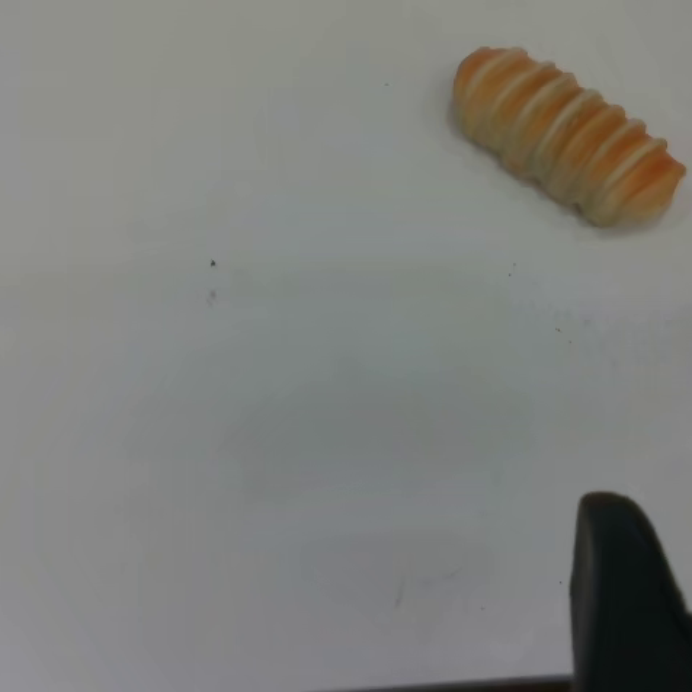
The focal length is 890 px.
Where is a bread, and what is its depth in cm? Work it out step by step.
Location: (567, 135)
Edge pixels: (458, 68), (667, 209)
Span in the image = √((667 − 458)² + (209 − 68)²) = 252 px
True span ≈ 14.6 cm
Distance from the camera = focal length × true span / span in the image = 890 × 14.6 / 252 = 51.6 cm
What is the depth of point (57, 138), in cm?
53.3
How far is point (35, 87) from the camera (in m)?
0.55
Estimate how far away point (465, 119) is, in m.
0.53
